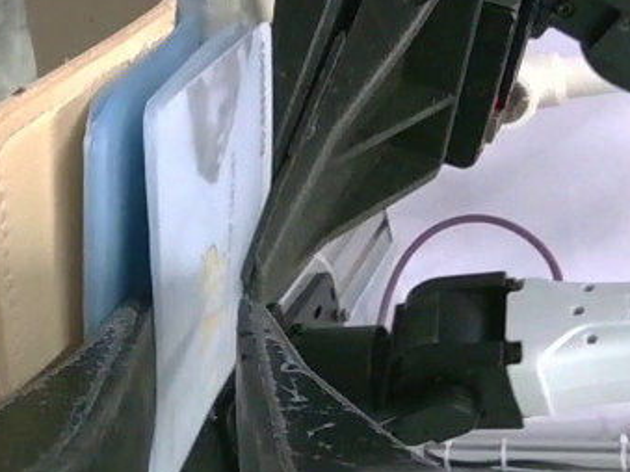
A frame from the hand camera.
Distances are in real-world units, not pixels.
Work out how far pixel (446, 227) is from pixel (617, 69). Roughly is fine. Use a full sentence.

In the real scene, pixel (446, 227) and pixel (617, 69) are separated by 0.50 metres, point to point.

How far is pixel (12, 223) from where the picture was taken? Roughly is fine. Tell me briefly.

Judging by eye, pixel (12, 223) is 0.11 metres from the camera.

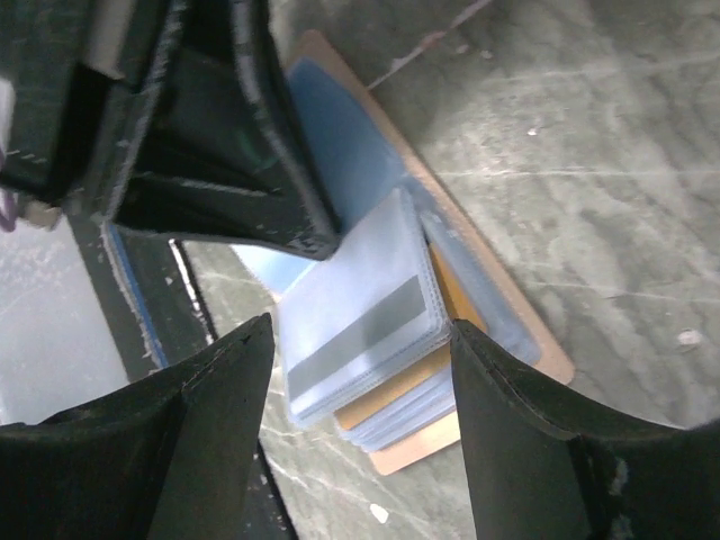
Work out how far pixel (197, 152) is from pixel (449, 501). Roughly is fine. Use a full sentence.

In the real scene, pixel (197, 152) and pixel (449, 501) are separated by 0.17 metres, point to point.

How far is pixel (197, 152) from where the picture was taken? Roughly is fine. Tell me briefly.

Judging by eye, pixel (197, 152) is 0.15 metres from the camera.

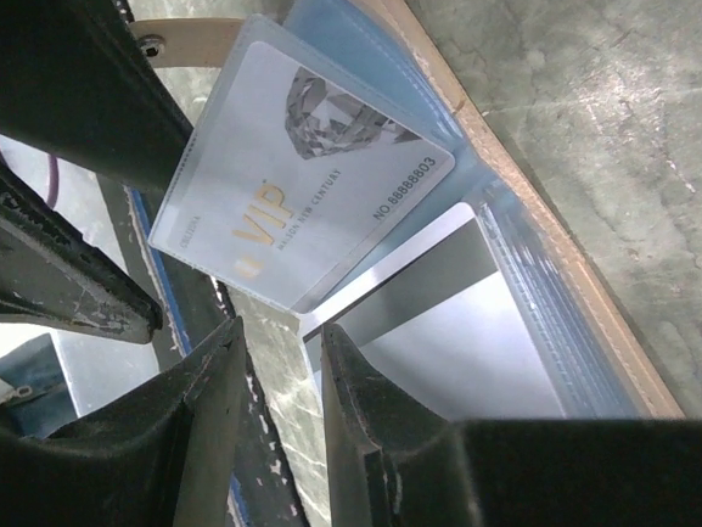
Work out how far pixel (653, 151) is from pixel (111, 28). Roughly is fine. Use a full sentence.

In the real scene, pixel (653, 151) and pixel (111, 28) are separated by 0.12 metres, point to point.

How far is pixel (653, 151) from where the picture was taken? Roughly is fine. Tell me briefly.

Judging by eye, pixel (653, 151) is 0.10 metres from the camera.

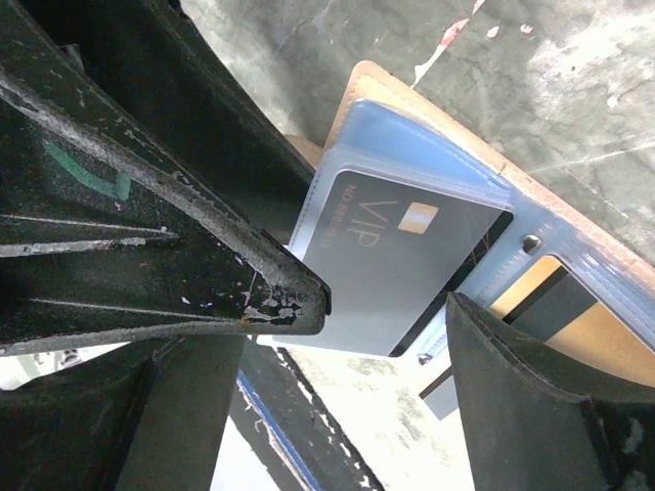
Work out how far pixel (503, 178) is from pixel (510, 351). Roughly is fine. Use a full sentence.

In the real scene, pixel (503, 178) and pixel (510, 351) are separated by 0.06 metres, point to point.

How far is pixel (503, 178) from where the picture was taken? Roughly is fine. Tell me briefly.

Judging by eye, pixel (503, 178) is 0.13 metres from the camera.

